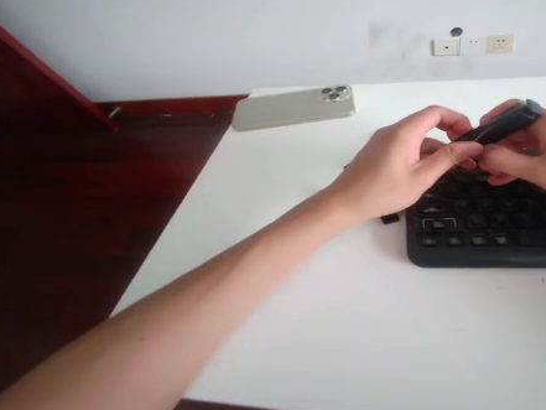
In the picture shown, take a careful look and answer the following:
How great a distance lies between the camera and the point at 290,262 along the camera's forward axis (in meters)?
0.298

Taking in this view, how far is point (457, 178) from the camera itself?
33.3 centimetres

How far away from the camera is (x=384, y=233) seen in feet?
1.127

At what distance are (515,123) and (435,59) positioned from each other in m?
1.169

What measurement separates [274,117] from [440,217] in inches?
11.14

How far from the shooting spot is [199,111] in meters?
2.041

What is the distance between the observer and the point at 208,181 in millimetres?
465

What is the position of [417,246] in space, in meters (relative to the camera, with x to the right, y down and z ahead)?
(0.121, 0.047, 0.320)

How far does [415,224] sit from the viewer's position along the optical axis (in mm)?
331

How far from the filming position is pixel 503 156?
245 millimetres

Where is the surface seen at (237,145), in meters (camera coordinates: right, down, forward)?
(-0.043, -0.097, 0.489)

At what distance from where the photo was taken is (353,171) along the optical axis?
298 millimetres

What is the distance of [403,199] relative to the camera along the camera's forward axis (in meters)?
0.282

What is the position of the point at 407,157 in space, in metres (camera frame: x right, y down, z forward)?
(0.100, -0.045, 0.274)

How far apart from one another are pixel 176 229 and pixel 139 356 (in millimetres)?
168
